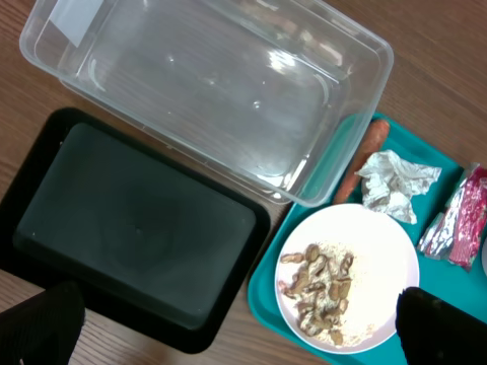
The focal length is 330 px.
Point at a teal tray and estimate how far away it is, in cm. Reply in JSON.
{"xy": [462, 288], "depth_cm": 44.5}
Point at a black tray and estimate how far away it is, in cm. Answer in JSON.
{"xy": [115, 222], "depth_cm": 38.8}
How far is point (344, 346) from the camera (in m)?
0.412
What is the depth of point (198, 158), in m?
0.401
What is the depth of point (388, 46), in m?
0.320
